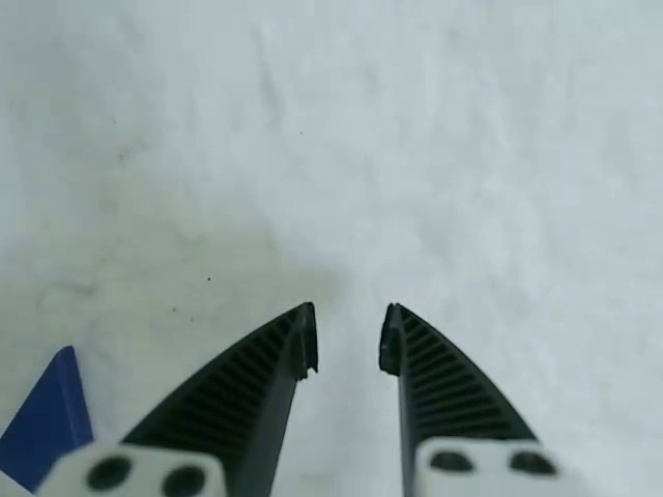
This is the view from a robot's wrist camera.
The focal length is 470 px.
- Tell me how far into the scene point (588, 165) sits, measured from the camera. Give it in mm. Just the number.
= 136
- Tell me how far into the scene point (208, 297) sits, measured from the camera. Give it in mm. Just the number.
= 149
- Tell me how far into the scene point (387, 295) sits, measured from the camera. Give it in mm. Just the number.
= 145
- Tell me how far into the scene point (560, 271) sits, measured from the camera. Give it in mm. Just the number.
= 140
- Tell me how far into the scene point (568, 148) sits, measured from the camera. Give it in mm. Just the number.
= 135
